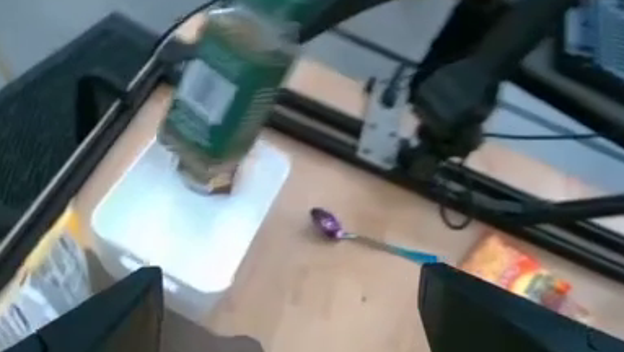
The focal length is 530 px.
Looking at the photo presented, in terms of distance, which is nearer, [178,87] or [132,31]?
[178,87]

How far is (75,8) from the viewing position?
2028 mm

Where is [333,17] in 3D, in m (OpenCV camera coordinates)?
(0.009, -0.078, 0.267)

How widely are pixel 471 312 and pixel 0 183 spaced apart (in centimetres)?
89.5

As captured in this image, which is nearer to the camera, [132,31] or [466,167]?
[466,167]

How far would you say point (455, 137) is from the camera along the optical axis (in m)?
0.674

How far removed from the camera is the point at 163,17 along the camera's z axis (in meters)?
2.188

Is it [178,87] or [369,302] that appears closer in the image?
[178,87]

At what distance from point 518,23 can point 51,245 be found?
0.515m

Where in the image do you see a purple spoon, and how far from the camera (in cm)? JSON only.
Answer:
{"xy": [365, 235], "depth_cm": 65.0}

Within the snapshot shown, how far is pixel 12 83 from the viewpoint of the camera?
3.087ft

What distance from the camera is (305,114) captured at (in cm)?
74.0

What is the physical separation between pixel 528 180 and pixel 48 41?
173.8cm

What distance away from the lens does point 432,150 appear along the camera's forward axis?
0.699 meters

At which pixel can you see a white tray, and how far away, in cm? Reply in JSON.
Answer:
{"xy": [188, 217], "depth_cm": 57.2}

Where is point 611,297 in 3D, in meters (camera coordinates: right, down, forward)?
(0.384, 0.158, 0.734)

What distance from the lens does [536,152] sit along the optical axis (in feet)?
2.890

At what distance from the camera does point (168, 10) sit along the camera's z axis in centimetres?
222.2
